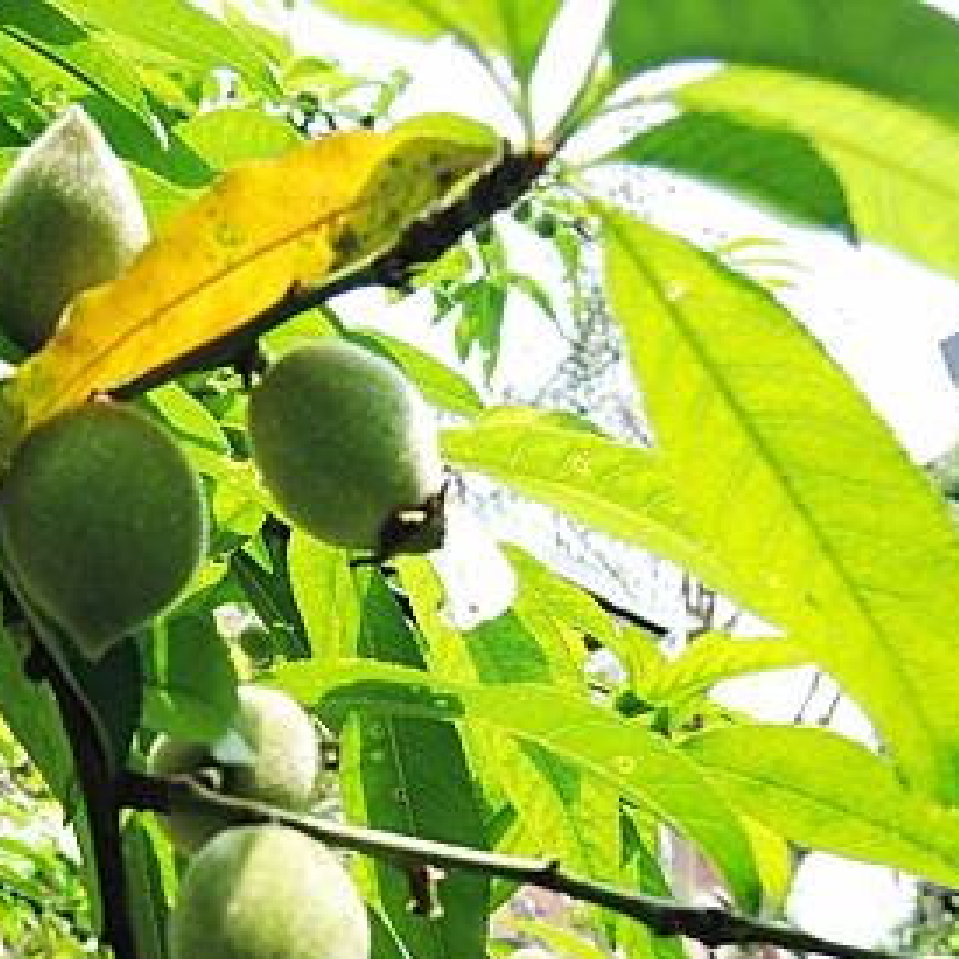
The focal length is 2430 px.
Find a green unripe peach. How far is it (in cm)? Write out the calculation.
Position in the image: (103, 523)
Endpoints: (99, 407), (106, 649)
Apparent size = sqrt((106 - 99)^2 + (649 - 407)^2) = 242 px
Actual size: about 4.0 cm
Distance from the camera = focal length * actual size / apparent size = 2430 * 4.0 / 242 = 40.2 cm
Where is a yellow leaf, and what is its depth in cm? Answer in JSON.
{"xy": [229, 271], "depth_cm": 37.9}
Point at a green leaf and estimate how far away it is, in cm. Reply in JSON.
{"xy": [810, 502], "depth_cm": 40.3}
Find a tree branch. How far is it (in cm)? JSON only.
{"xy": [43, 659], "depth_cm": 41.9}
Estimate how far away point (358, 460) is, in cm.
42.6
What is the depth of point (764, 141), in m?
0.380
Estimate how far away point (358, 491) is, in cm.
42.9
